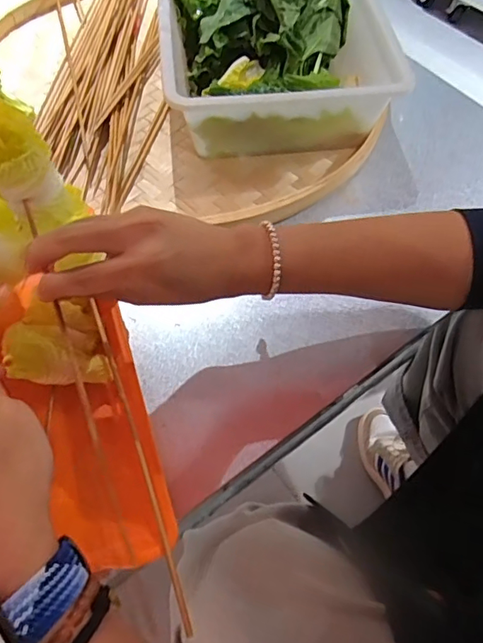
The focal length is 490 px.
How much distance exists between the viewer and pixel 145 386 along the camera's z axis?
0.41 m

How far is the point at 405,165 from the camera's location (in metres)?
0.52

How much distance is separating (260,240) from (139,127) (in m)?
0.29

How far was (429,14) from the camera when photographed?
64.14 inches

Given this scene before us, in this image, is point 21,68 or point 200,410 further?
point 21,68

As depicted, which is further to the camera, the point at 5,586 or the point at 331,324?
the point at 331,324

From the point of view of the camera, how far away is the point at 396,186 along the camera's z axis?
1.680ft

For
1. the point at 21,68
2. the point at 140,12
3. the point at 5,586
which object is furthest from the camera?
the point at 140,12

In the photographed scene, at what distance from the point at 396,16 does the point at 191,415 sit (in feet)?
5.91

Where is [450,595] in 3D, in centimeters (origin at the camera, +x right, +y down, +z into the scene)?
(18.7, 24.3, 48.2)

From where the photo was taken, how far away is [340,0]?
530mm

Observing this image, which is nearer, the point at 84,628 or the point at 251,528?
the point at 84,628

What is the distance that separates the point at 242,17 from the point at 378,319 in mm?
351

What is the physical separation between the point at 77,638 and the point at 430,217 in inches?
12.70

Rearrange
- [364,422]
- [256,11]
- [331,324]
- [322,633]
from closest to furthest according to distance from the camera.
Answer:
[322,633]
[331,324]
[256,11]
[364,422]

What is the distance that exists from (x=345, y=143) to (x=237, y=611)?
0.44m

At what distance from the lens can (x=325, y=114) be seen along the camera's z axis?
0.47 metres

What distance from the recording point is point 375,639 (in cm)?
37.4

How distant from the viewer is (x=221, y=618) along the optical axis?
0.37 metres

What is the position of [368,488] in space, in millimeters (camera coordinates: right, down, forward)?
(222, 287, 915)

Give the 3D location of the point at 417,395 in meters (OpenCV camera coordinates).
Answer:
(0.239, 0.098, 0.695)

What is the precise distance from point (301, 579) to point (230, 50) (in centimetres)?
50.0

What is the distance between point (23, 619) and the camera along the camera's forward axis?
227 millimetres
